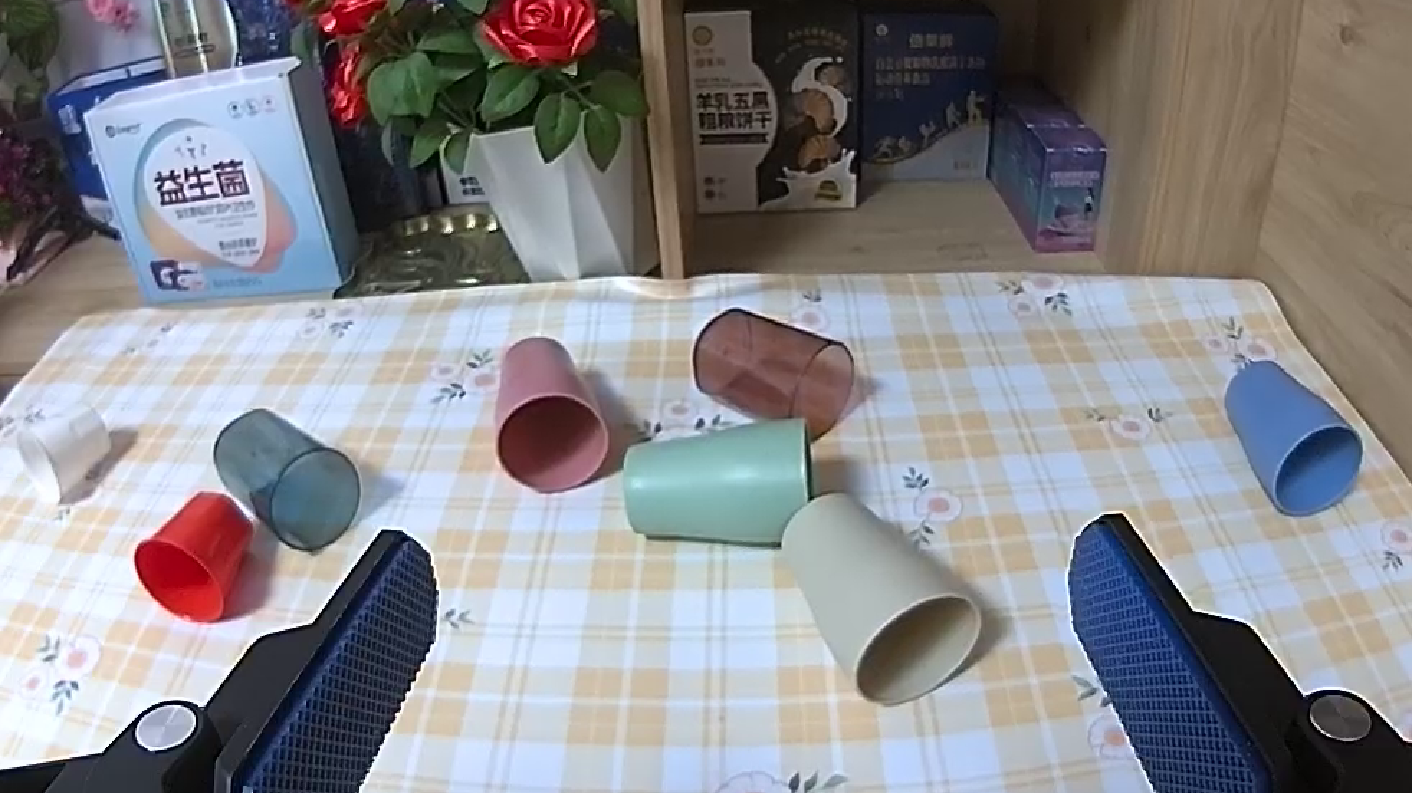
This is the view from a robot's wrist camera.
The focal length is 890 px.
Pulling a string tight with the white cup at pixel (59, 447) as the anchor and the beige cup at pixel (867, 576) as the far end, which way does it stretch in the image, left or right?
right
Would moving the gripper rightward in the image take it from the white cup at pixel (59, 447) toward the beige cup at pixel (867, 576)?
yes
